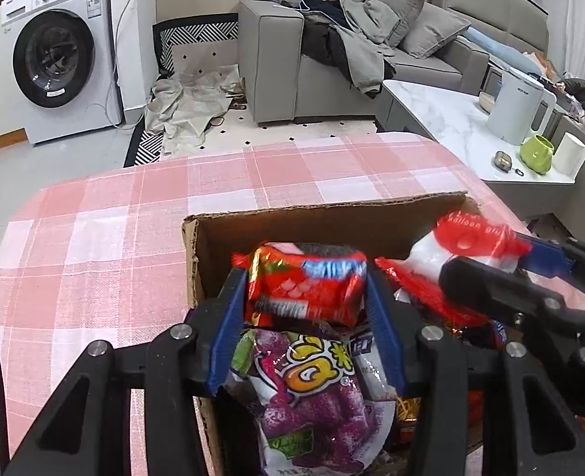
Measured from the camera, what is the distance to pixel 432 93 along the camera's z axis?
90.8cm

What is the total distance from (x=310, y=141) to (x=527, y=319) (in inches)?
15.06

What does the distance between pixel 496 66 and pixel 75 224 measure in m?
2.10

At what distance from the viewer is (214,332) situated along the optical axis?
0.08 metres

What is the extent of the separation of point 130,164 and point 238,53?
1.04 m

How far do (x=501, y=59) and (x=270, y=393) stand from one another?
91.80 inches

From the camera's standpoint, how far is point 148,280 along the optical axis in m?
0.25

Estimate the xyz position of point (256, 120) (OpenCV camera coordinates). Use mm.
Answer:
(-168, -532, 1264)

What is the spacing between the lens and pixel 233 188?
33.8 centimetres

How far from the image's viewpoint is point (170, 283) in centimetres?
25.6

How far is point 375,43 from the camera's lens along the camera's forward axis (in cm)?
118.0

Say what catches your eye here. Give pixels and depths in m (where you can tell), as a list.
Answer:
- red cookie packet [306,297]: 0.119 m
- kettle [516,111]: 0.650 m
- washing machine [58,58]
- pink plaid table [125,235]: 0.283 m
- purple gummy bag [311,402]: 0.106 m
- open cardboard box [316,211]: 0.177 m

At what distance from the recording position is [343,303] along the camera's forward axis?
0.12m

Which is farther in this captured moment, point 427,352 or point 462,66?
point 462,66

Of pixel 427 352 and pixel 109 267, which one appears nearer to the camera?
pixel 427 352

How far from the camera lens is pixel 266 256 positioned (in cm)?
12.2

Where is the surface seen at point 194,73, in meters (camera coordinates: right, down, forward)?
(-0.668, -1.056, 1.640)

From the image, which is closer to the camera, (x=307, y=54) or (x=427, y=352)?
(x=427, y=352)
